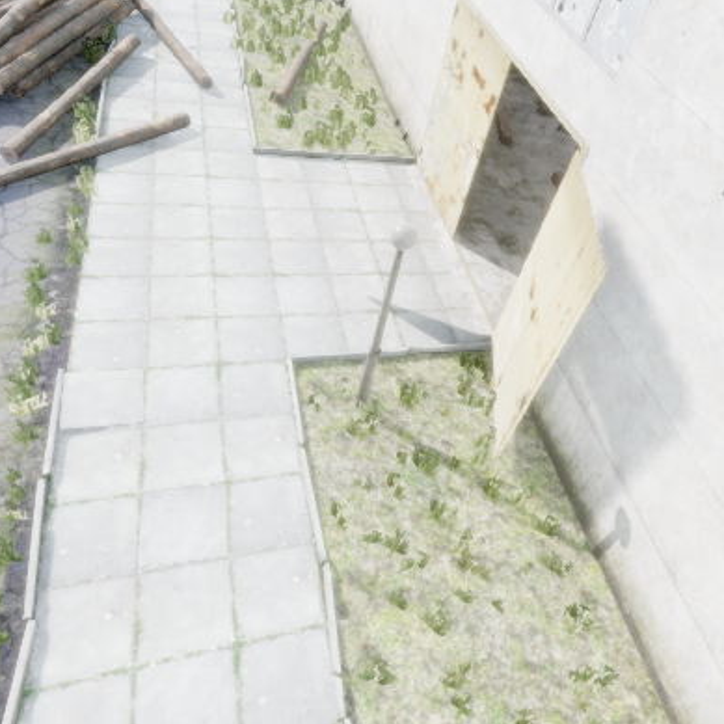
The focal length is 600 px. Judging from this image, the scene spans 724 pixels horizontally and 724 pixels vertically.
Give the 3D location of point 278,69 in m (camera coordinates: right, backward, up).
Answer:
(-2.16, -15.94, 7.89)

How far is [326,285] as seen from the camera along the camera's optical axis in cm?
1099

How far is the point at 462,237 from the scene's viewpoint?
40.9 ft

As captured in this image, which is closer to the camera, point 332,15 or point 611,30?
point 332,15

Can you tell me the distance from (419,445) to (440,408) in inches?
32.3

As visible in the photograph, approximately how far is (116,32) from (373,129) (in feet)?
22.4

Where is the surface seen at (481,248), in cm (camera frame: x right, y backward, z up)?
(259, -1232, 244)

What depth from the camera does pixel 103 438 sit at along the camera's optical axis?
27.7ft

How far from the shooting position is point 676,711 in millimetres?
6896

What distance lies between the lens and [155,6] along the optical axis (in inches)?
683

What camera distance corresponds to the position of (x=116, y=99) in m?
13.8

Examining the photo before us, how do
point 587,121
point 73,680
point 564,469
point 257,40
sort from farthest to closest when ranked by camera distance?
point 257,40
point 564,469
point 587,121
point 73,680

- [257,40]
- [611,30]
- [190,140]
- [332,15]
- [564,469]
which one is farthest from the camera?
[611,30]

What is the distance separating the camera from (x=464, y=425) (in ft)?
30.8

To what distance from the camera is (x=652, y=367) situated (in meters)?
6.79

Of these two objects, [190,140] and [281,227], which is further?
[190,140]

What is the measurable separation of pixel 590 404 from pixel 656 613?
2686 millimetres

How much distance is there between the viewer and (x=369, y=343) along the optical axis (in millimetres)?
10228

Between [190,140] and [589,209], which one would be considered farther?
[190,140]

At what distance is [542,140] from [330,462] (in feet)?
39.8

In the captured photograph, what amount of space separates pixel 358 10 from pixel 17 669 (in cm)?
1877

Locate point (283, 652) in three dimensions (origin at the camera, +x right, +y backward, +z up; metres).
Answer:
(-0.80, -7.06, -3.20)

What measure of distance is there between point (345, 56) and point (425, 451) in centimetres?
1366
